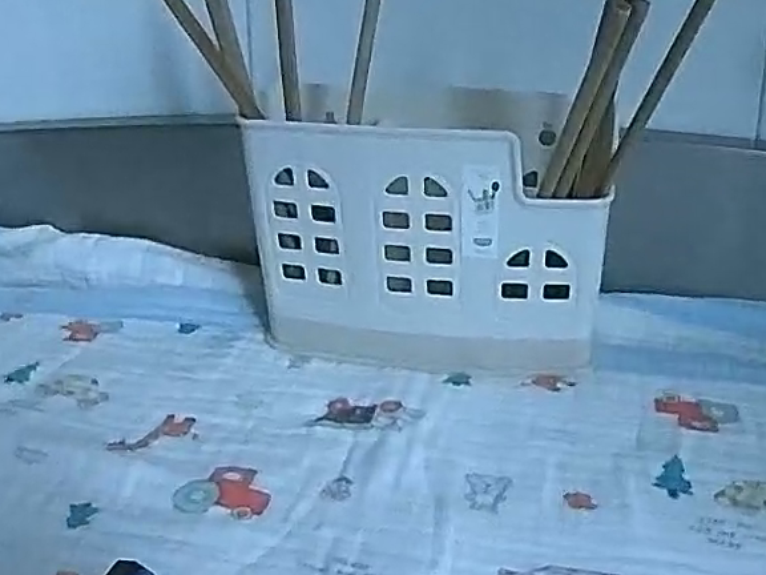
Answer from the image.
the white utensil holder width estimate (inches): 7.3
